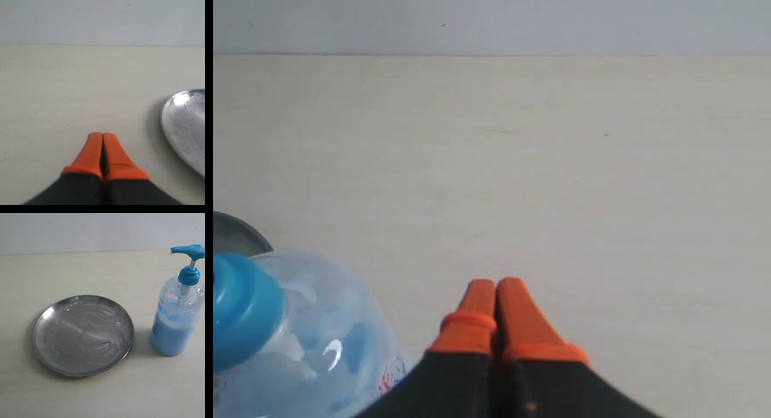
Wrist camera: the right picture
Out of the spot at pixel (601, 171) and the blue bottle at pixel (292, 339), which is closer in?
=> blue bottle at pixel (292, 339)
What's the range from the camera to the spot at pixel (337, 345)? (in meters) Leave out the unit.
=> 0.161
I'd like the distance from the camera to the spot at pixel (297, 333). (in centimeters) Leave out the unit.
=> 15.2
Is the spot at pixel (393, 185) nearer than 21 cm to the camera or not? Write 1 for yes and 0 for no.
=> 0
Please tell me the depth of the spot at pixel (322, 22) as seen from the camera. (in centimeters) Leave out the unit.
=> 54.0
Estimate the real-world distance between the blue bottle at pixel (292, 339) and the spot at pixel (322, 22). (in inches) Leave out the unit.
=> 19.3
